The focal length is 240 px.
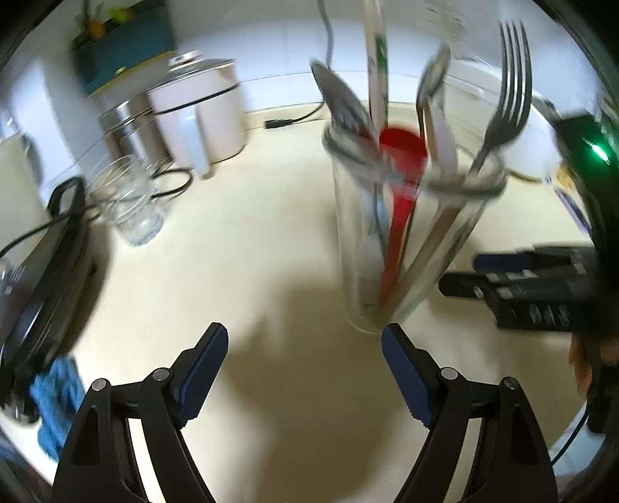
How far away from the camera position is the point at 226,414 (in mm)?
163

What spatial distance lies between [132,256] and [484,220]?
52.6 centimetres

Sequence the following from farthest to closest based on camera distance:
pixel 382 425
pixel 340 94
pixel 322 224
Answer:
1. pixel 322 224
2. pixel 382 425
3. pixel 340 94

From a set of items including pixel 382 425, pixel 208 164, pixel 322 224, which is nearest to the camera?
pixel 382 425

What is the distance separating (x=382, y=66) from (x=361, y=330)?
20.2 cm

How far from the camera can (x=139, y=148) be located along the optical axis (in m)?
0.367

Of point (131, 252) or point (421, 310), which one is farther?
point (131, 252)

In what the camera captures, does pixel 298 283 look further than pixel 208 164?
No

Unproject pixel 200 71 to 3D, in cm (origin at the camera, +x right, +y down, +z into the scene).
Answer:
(-17.4, -31.9, 27.8)

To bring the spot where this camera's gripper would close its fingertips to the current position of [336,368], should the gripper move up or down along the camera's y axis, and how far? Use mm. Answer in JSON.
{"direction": "down", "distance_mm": 55}

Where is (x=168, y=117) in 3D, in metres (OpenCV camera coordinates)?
(-0.245, -0.260, 0.321)

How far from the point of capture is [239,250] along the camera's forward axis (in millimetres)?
274

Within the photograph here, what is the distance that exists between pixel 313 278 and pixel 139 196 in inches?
10.75

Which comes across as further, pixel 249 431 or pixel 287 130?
pixel 287 130

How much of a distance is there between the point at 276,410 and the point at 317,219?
0.722 feet

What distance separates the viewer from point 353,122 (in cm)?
10.2

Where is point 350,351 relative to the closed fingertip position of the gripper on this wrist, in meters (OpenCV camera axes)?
(0.040, 0.043, 0.061)

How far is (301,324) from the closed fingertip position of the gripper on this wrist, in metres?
0.085

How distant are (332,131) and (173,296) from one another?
23.8 centimetres

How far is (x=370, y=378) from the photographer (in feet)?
0.573

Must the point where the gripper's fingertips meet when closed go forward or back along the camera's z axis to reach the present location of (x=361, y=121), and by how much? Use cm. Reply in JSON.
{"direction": "back", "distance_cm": 2.8}

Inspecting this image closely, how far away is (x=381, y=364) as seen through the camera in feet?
0.593

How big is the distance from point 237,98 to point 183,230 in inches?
10.60

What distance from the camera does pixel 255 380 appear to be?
0.182 m

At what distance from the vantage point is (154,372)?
0.230 ft

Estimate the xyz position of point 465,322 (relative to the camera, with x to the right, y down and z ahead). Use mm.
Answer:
(161, 61, 191)

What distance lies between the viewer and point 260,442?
147mm
